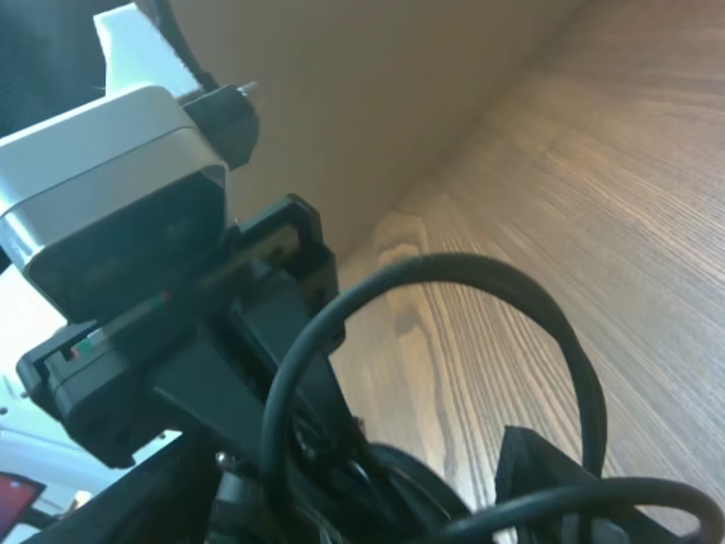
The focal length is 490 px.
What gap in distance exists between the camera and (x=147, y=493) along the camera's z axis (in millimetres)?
66

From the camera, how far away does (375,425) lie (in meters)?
0.545

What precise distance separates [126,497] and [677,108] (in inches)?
21.14

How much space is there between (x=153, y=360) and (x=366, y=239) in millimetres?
765

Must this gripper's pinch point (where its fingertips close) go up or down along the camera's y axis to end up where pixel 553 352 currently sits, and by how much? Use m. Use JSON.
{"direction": "down", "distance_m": 0.032}

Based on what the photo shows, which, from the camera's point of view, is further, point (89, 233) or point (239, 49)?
point (239, 49)

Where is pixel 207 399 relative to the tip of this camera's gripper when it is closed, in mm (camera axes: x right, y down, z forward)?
(-40, -2, 31)

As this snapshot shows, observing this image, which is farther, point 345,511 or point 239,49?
point 239,49

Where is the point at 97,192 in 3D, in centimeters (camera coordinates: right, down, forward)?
(-4.7, -1.4, 8.6)

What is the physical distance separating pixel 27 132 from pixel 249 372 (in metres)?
0.079

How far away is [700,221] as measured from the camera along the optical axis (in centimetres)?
36.5

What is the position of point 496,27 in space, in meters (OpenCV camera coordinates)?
(0.204, -0.373, 0.744)

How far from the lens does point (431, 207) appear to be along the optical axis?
29.56 inches

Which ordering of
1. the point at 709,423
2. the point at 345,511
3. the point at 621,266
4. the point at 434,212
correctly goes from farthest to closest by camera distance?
the point at 434,212 → the point at 621,266 → the point at 709,423 → the point at 345,511

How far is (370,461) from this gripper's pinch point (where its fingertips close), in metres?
0.035

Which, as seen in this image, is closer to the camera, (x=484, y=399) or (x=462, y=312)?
(x=484, y=399)

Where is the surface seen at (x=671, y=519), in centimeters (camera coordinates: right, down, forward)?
(17.2, 13.7, 26.9)

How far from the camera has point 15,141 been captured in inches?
3.32

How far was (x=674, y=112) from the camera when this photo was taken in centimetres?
45.0

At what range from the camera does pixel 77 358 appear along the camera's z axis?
0.424ft

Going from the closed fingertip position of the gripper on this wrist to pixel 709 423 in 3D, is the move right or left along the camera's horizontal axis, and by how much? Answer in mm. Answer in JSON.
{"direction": "right", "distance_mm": 203}

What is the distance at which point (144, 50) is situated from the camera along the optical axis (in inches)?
4.14

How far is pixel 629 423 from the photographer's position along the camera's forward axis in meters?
0.322

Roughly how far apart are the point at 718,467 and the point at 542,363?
0.150 m

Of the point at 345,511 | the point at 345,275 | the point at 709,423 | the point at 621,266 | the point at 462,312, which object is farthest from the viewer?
the point at 345,275

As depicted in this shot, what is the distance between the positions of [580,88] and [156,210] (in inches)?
24.91
